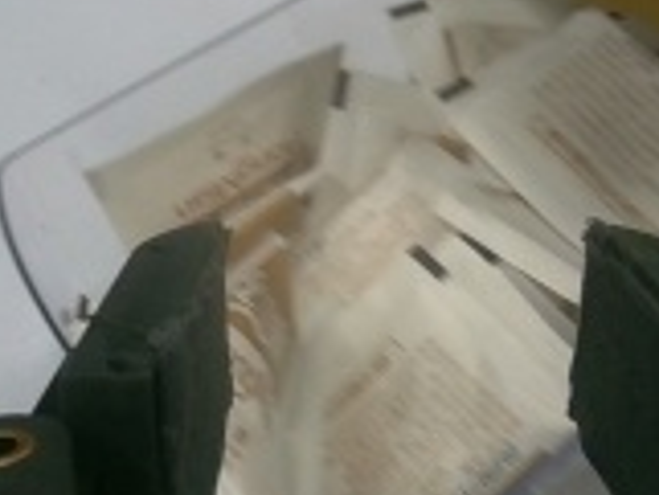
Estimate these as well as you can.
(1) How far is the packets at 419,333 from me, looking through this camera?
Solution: 16.8 centimeters
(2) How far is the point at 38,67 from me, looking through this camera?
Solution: 31.0 centimeters
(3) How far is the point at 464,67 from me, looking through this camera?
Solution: 20.1 centimeters
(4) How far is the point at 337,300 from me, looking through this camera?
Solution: 17.9 centimeters
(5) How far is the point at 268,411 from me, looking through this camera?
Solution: 17.6 centimeters
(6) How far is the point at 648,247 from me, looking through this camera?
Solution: 9.4 centimeters
